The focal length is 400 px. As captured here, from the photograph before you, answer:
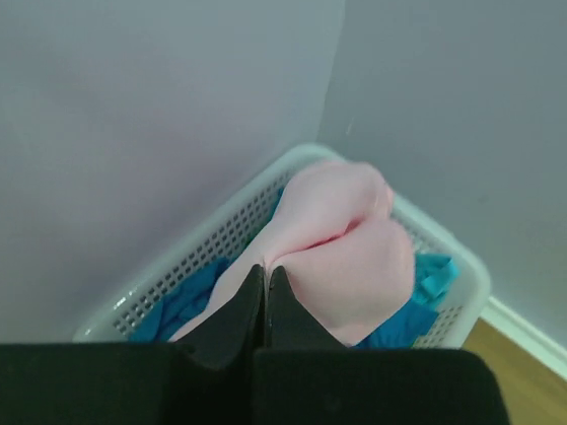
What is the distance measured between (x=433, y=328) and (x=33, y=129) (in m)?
0.380

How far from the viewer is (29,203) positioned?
0.776 ft

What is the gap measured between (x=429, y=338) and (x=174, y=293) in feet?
0.854

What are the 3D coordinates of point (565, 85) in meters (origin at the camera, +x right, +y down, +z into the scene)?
(0.210, -0.094, 0.294)

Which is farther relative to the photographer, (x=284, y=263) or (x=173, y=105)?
(x=173, y=105)

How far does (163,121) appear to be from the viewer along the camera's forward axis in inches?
11.37

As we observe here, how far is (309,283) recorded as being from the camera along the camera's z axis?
0.156m

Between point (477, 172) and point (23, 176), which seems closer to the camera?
point (23, 176)

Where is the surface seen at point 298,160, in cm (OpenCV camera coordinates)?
(1.8, -6.0, 46.5)

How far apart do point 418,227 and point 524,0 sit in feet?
0.748

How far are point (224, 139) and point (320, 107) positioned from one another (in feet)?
0.554

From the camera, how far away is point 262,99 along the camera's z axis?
0.380m

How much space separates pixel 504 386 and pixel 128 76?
0.498 metres

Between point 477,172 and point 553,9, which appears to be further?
point 477,172

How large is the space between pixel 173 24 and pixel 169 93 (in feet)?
0.156

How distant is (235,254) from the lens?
1.531ft

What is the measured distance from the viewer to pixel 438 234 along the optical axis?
1.399 feet

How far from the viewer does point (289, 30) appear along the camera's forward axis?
0.345 metres

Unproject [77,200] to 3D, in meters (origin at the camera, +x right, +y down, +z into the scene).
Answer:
(-0.138, -0.008, 0.267)

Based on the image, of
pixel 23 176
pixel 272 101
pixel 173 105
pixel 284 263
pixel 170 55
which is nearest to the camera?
pixel 284 263

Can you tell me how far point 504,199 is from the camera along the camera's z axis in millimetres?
398

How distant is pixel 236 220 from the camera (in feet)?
1.444

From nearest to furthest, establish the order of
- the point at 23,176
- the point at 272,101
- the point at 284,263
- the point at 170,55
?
the point at 284,263, the point at 23,176, the point at 170,55, the point at 272,101
